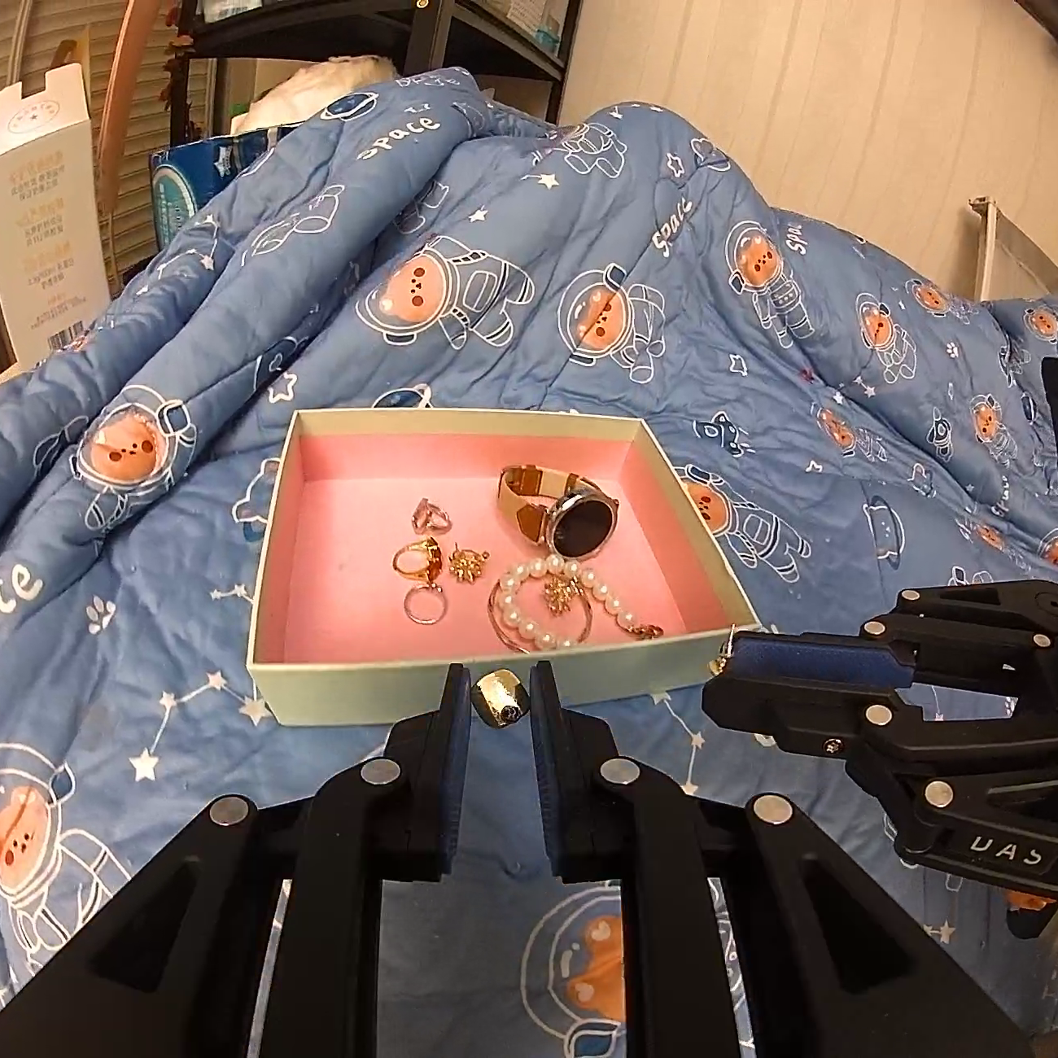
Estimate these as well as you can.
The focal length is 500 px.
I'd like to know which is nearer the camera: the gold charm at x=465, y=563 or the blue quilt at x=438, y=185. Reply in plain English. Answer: Of the gold charm at x=465, y=563 and the blue quilt at x=438, y=185, nearest the camera position is the gold charm.
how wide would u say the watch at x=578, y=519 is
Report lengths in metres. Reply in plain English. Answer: The true width of the watch at x=578, y=519 is 0.068 metres.
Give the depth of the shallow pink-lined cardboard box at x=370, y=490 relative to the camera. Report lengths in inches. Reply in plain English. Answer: The shallow pink-lined cardboard box at x=370, y=490 appears at a camera distance of 10.7 inches.
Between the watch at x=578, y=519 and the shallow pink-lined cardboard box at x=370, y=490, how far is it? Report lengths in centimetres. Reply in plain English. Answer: The distance of the shallow pink-lined cardboard box at x=370, y=490 from the watch at x=578, y=519 is about 11.6 centimetres.
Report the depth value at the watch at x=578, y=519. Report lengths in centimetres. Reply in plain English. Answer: From the lens, the watch at x=578, y=519 is about 24.3 centimetres away.
